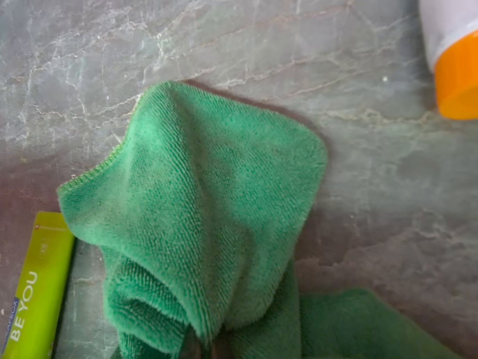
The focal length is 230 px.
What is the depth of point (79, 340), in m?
0.16
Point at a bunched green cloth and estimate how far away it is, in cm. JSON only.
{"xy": [203, 187], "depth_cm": 11.7}
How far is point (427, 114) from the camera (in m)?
0.10
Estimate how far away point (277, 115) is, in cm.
12.6
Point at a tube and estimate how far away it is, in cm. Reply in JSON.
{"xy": [33, 318], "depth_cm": 15.5}
